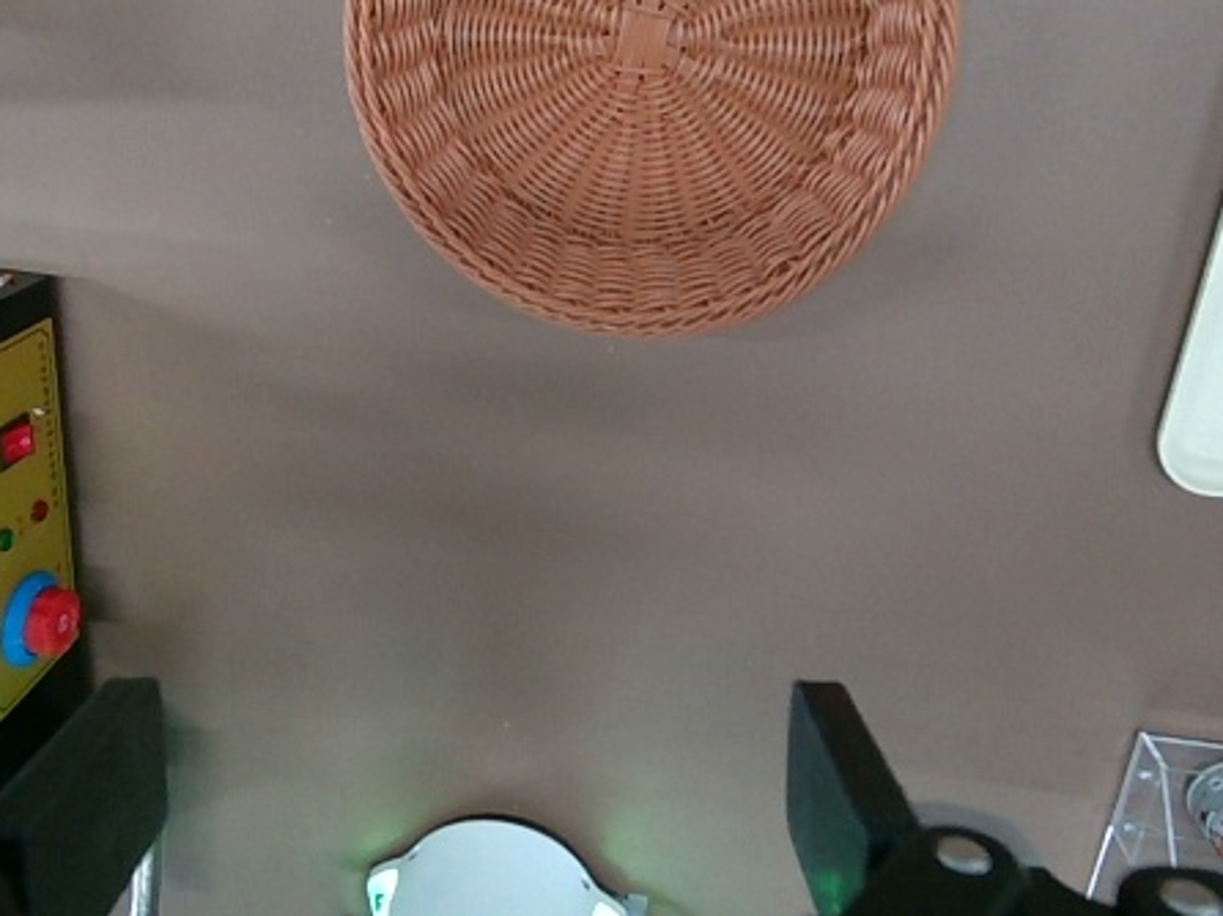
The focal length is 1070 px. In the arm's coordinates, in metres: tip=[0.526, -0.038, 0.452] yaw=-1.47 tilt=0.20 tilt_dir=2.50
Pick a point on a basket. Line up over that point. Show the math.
Basket: at (654, 12)
Going straight down, the gripper lands at: (643, 208)
Error right in the picture ≈ 0.005 m
Error up in the picture ≈ 0.101 m
Picture right, in the arm's axes = (cos(yaw), sin(yaw)) = (cos(-1.47), sin(-1.47)) = (0.101, -0.995)
Picture up, in the arm's axes = (-sin(yaw), cos(yaw)) = (0.995, 0.101)
Move = error right × picture right + error up × picture up = 0.005 × (0.101, -0.995) + 0.101 × (0.995, 0.101) = (0.101, 0.005) m
Target = tip + move = (0.526, -0.038) + (0.101, 0.005) = (0.627, -0.033) m
Distance to move = √(0.101² + 0.005²) = 0.101 m
Lined up before moving (within 0.02 m)? 0.101 ≥ 0.02, so no
